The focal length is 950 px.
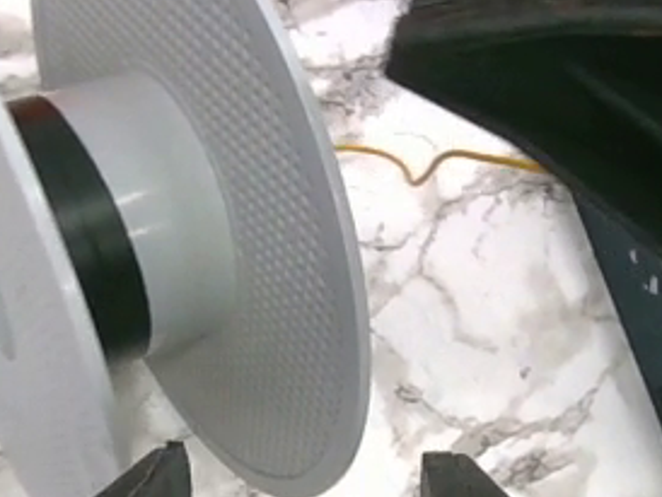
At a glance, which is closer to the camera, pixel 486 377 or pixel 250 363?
pixel 250 363

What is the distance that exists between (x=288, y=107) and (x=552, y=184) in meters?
0.310

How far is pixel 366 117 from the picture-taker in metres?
0.453

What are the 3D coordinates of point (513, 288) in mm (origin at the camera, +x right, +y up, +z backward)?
(92, -21, -475)

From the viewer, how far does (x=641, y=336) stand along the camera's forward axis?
0.492 meters

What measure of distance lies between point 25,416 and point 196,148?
90 mm

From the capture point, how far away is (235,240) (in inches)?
10.28

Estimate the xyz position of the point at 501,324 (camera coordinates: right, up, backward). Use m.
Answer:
(0.085, -0.038, -0.468)

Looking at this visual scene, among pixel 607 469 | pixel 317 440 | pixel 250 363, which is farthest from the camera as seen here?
pixel 607 469

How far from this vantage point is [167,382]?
357 mm

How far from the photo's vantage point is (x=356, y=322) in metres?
0.219

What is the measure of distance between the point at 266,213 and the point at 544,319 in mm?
274

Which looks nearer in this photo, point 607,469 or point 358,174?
point 358,174

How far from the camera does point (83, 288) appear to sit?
243 mm

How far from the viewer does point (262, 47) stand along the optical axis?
216 millimetres

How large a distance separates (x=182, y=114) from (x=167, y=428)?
0.164 metres

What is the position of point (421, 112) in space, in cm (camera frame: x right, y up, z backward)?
(4.4, 6.5, -46.8)

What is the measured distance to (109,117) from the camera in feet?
0.845

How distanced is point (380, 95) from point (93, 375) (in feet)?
0.986

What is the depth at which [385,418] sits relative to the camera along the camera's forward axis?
0.428m

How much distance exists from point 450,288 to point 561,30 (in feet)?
0.986

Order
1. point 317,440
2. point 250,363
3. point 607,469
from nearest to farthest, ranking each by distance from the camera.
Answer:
point 317,440
point 250,363
point 607,469

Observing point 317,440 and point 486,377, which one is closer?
point 317,440
